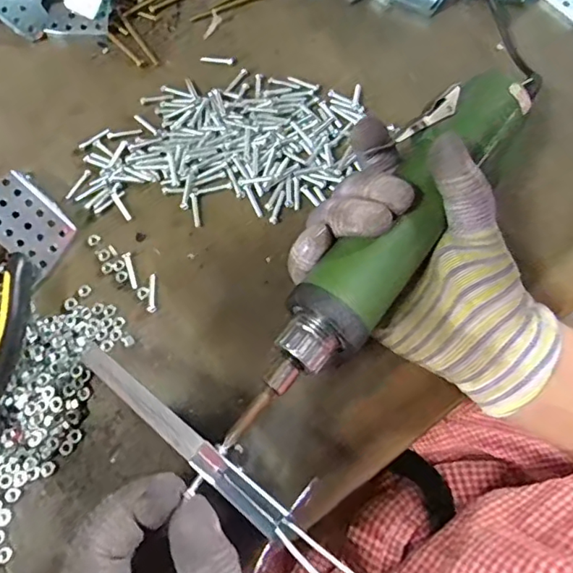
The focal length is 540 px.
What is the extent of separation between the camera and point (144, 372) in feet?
1.02

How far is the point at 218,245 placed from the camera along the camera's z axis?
333 millimetres

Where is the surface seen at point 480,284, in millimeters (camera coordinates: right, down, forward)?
(95, -3, 276)

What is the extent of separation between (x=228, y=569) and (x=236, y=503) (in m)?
0.02

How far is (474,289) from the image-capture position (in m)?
0.28

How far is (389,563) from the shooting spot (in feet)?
1.21

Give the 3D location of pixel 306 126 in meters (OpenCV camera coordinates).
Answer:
(0.012, -0.108, 0.350)

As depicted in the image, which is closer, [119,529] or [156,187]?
[119,529]

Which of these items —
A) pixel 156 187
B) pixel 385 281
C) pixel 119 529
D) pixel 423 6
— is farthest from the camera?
pixel 423 6

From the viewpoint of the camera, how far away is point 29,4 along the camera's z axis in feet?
1.11

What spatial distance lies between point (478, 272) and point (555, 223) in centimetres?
13.6

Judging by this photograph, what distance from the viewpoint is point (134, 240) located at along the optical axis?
1.071ft

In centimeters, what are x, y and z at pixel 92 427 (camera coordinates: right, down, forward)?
(-10.9, 7.7, 30.3)

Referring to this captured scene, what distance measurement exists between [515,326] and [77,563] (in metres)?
0.23

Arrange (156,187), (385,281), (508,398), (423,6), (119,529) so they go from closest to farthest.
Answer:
(119,529) < (385,281) < (508,398) < (156,187) < (423,6)

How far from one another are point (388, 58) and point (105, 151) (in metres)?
0.22

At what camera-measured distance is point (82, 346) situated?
30.6 centimetres

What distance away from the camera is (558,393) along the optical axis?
29.9 cm

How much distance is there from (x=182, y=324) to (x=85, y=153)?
0.13 m

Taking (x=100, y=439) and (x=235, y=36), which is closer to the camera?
(x=100, y=439)

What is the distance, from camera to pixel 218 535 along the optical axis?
231mm

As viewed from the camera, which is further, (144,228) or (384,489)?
(384,489)

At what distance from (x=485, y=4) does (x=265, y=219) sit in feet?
0.74
